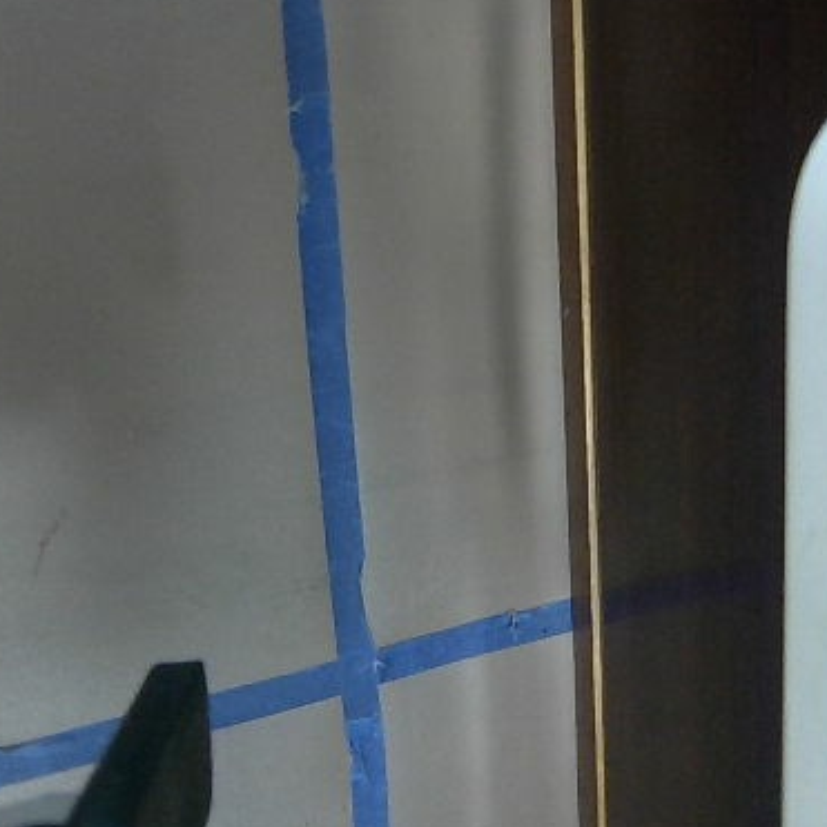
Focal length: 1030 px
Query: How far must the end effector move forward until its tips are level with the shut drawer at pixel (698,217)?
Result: 6.0 cm
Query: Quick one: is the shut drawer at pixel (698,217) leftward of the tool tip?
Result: no
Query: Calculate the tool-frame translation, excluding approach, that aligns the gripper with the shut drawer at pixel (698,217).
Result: 4.1 cm right, 7.0 cm up
